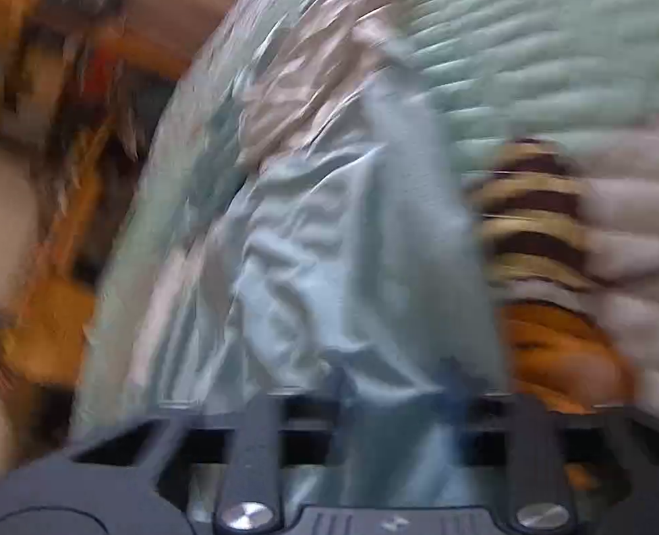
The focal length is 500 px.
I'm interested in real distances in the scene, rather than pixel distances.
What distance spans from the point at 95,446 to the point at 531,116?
0.586 ft

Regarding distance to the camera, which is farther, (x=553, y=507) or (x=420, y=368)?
(x=420, y=368)

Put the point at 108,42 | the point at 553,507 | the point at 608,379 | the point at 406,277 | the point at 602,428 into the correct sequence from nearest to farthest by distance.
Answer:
the point at 553,507 < the point at 602,428 < the point at 608,379 < the point at 406,277 < the point at 108,42

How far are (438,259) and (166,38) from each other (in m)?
2.522

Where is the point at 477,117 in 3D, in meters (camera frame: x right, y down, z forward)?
(0.063, -0.065, 0.206)

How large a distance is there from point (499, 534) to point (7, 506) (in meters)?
0.064

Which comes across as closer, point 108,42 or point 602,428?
point 602,428

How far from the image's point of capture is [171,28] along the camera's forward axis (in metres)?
2.225

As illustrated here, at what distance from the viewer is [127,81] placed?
2265 mm

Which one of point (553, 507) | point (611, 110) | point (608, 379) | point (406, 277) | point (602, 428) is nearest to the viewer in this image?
point (553, 507)

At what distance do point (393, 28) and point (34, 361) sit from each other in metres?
1.696

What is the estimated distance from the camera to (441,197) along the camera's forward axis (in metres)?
0.190

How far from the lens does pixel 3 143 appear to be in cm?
236.4

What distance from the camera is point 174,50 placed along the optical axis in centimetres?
230.3

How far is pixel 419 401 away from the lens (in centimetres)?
14.6

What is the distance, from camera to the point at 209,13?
7.205 feet

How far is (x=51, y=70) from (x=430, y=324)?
8.730ft

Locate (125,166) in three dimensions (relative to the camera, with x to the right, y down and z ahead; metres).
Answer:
(-1.086, -0.513, 2.478)

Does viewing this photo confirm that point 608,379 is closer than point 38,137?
Yes

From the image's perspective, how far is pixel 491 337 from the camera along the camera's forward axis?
0.476ft

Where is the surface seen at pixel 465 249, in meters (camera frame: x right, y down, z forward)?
(0.047, -0.006, 0.170)

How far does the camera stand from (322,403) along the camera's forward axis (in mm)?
101

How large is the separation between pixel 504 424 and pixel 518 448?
12 millimetres
